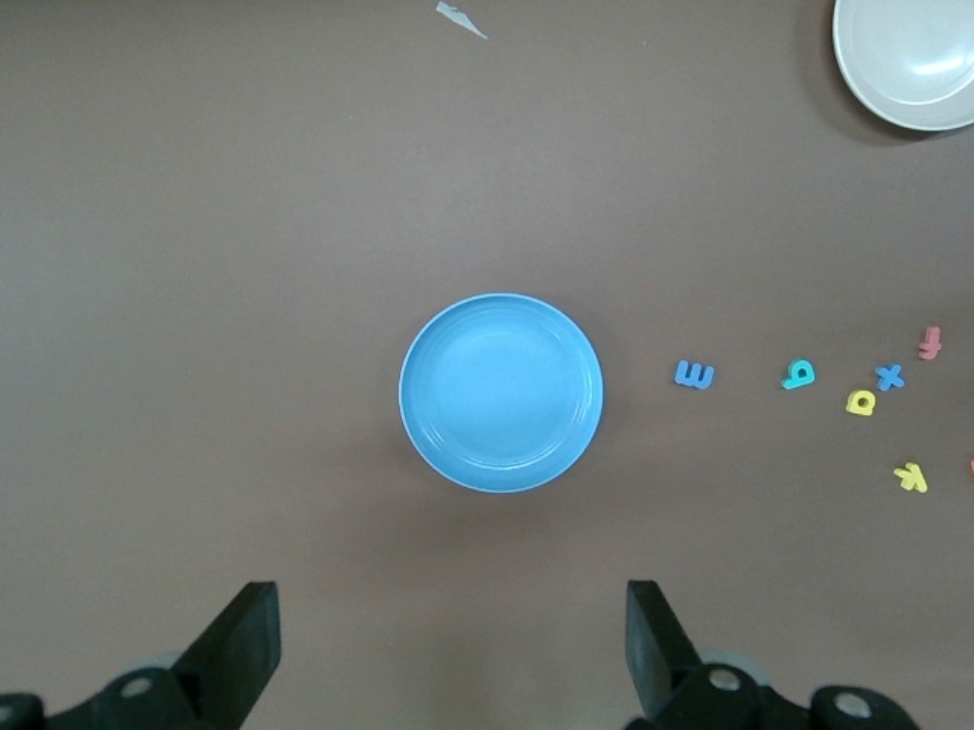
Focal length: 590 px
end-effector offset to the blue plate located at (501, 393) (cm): right by 1.9, then up by 0.4, then forward by 42.6
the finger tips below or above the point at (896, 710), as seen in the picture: above
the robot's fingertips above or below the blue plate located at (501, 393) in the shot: below
